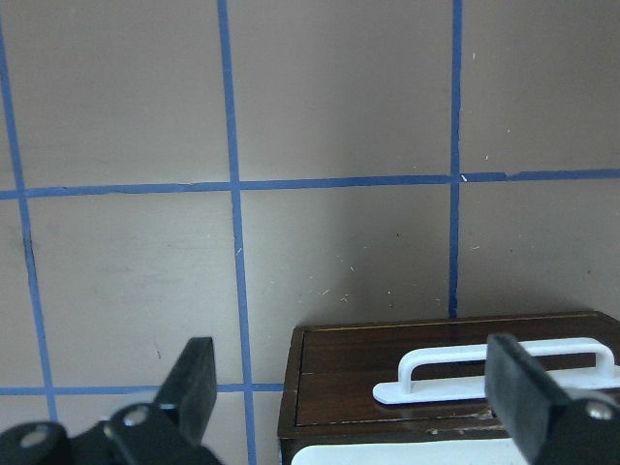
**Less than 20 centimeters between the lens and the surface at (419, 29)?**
Nope.

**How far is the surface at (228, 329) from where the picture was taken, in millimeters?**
525

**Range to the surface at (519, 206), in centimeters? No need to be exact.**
50

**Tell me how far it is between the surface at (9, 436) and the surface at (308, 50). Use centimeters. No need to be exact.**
45

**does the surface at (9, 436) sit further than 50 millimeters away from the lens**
Yep.

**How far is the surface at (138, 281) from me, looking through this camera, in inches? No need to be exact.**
20

